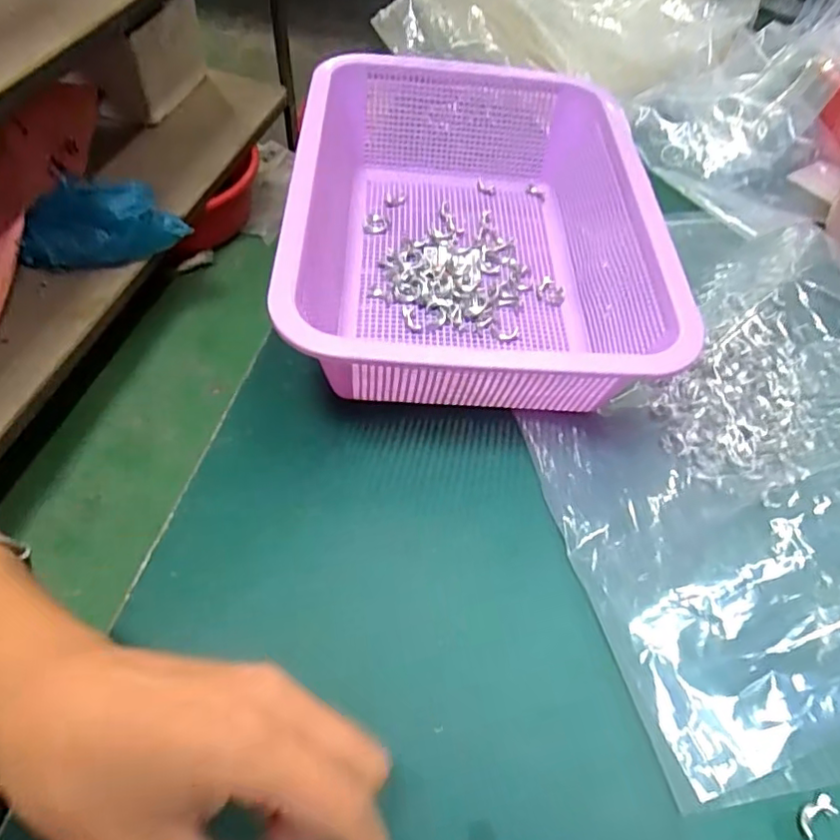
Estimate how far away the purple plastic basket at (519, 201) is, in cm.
40.3
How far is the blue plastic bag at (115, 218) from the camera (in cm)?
110.0
